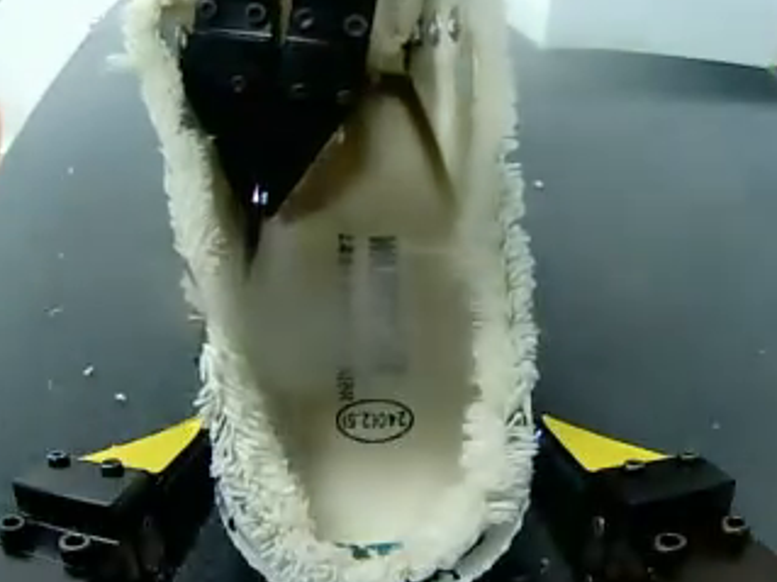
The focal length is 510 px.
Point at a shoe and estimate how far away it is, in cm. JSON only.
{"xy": [371, 339], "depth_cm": 12.8}
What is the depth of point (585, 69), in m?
0.335
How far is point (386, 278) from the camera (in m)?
0.137
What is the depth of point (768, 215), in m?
0.210
